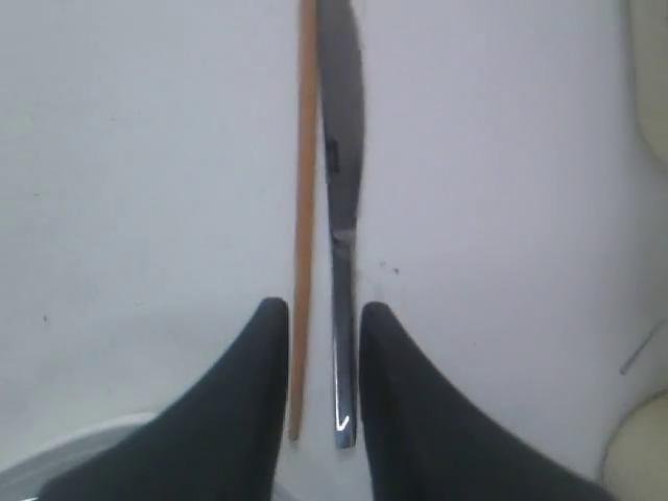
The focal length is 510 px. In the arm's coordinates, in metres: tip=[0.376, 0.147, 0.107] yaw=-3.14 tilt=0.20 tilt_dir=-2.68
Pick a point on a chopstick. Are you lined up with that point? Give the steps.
Chopstick: at (307, 157)
Where the gripper would land: (286, 240)
Error right in the picture ≈ 0.008 m
Error up in the picture ≈ 0.035 m
Picture right, in the arm's axes = (cos(yaw), sin(yaw)) = (cos(-3.14), sin(-3.14)) = (-1.000, -0.002)
Picture up, in the arm's axes = (-sin(yaw), cos(yaw)) = (0.002, -1.000)
Move = error right × picture right + error up × picture up = 0.008 × (-1.000, -0.002) + 0.035 × (0.002, -1.000) = (-0.008, -0.035) m
New position = tip + move = (0.376, 0.147) + (-0.008, -0.035) = (0.368, 0.112) m
Distance to move = √((-0.008)² + (-0.035)²) = 0.036 m
Lined up (within 0.02 m)? 0.036 ≥ 0.02, so no
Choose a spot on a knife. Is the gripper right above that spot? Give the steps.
Knife: at (339, 136)
Where the gripper would land: (286, 240)
Error right in the picture ≈ 0.022 m
Error up in the picture ≈ 0.043 m
Picture right, in the arm's axes = (cos(yaw), sin(yaw)) = (cos(-3.14), sin(-3.14)) = (-1.000, -0.002)
Picture up, in the arm's axes = (-sin(yaw), cos(yaw)) = (0.002, -1.000)
Move = error right × picture right + error up × picture up = 0.022 × (-1.000, -0.002) + 0.043 × (0.002, -1.000) = (-0.022, -0.043) m
New position = tip + move = (0.376, 0.147) + (-0.022, -0.043) = (0.354, 0.104) m
Distance to move = √((-0.022)² + (-0.043)²) = 0.048 m
Lined up (within 0.02 m)? 0.048 ≥ 0.02, so no
